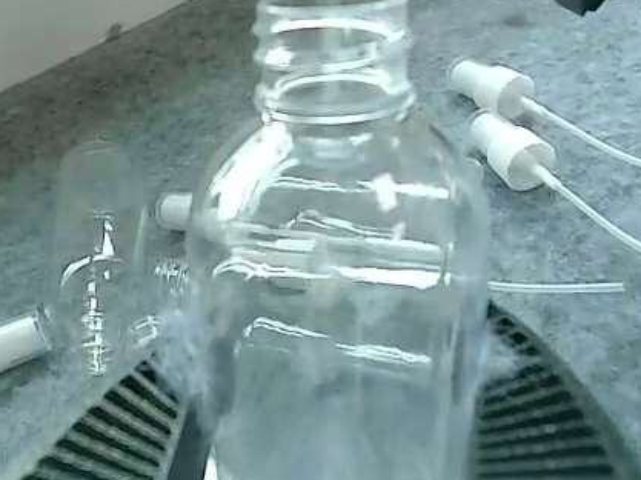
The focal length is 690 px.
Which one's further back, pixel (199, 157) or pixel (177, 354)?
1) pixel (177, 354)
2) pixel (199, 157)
2

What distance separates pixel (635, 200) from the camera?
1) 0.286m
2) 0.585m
1

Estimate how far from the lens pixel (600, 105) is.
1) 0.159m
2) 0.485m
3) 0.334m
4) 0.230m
3

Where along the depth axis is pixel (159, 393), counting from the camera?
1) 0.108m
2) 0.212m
1

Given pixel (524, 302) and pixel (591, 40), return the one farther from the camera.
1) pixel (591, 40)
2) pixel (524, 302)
1

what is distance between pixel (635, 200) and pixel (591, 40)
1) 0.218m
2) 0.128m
2

